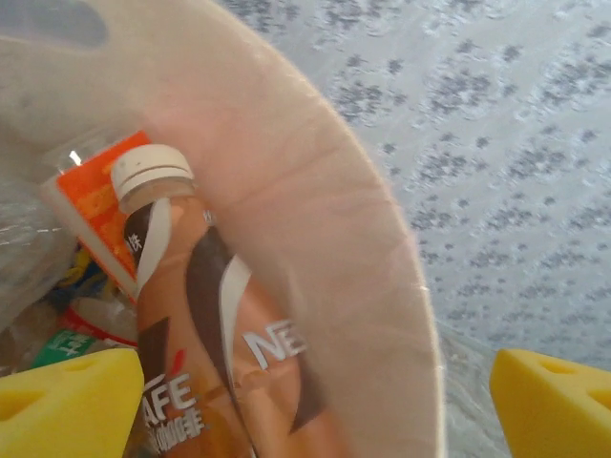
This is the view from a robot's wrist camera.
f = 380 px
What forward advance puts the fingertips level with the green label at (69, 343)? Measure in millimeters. 73 millimeters forward.
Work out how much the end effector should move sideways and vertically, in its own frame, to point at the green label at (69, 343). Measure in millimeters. Move 123 millimeters left and 60 millimeters down.
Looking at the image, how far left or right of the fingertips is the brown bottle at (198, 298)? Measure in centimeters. My estimate is 4.6 centimeters left.
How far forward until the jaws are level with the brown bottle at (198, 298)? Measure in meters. Roughly 0.052 meters ahead of the tips.
